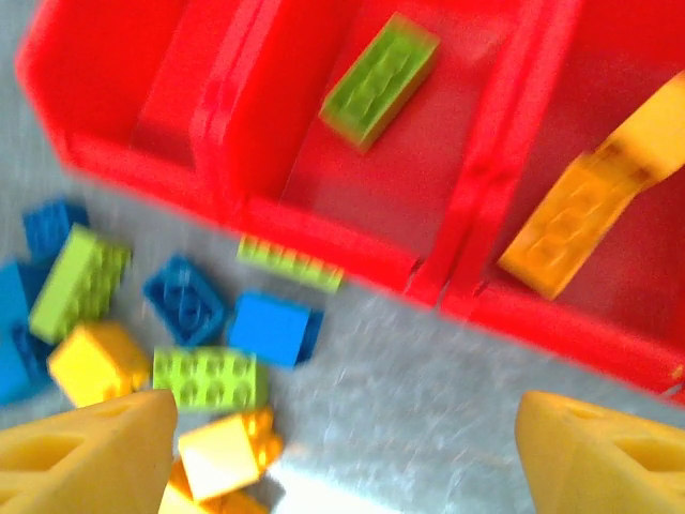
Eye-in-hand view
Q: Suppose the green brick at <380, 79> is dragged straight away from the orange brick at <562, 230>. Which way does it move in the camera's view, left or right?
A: left
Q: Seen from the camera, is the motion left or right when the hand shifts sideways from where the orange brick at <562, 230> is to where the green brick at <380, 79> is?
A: left
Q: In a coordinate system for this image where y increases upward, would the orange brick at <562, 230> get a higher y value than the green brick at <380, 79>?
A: no
